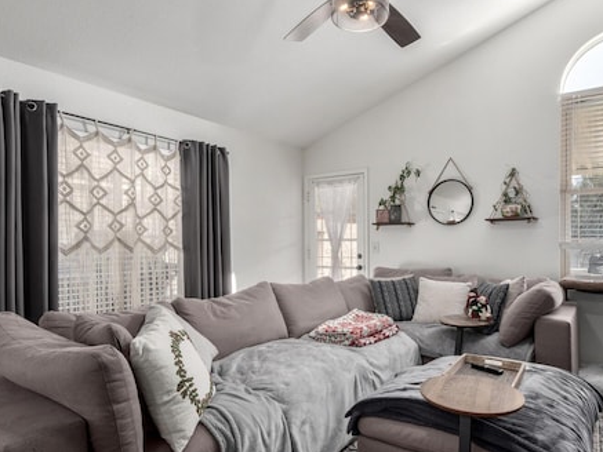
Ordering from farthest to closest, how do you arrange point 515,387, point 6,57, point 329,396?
point 6,57, point 329,396, point 515,387

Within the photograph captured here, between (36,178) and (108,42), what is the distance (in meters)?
1.04

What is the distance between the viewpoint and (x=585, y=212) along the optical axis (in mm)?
3589

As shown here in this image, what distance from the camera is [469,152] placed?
4.17 m

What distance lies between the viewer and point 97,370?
4.06 ft

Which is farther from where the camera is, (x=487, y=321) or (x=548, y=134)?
(x=548, y=134)

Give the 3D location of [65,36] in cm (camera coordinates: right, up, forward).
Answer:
(-151, 121, 280)

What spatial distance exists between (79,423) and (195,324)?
127cm

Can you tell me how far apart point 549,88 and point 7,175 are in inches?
173

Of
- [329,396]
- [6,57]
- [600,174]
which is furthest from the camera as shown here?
[600,174]

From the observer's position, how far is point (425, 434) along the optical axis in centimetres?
161

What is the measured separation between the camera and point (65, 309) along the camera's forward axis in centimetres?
302

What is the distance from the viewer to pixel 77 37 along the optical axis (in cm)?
284

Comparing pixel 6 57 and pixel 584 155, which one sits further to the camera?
pixel 584 155

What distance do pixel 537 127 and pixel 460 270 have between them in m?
1.55

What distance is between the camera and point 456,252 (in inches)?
166

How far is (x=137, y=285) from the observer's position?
3.46 meters

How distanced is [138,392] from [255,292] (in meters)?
1.61

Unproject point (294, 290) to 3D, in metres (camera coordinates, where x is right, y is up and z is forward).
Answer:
(-0.05, -0.53, 3.36)

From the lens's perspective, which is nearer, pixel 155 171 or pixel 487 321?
pixel 487 321

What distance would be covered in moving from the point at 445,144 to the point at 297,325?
100 inches

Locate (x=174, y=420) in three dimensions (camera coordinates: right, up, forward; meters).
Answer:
(-0.46, -0.71, 1.50)

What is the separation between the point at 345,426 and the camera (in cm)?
223
